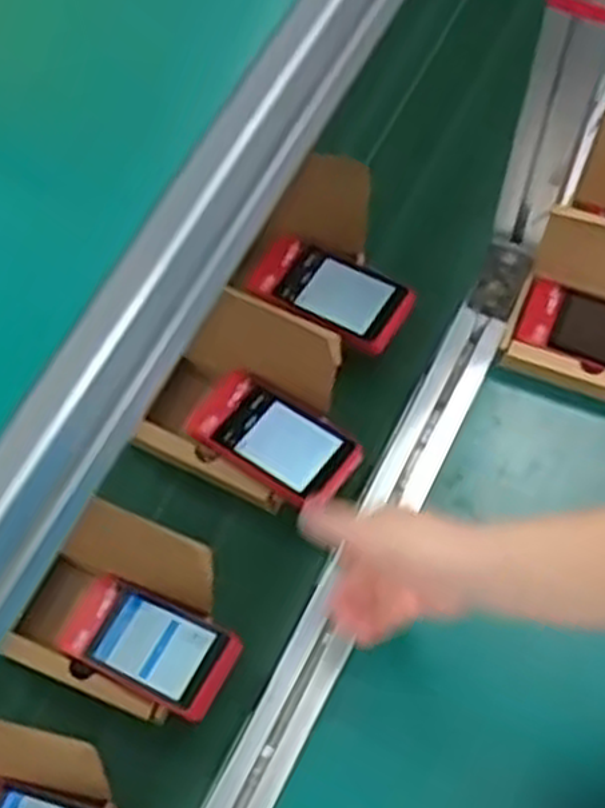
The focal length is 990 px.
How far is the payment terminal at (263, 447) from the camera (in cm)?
73.2
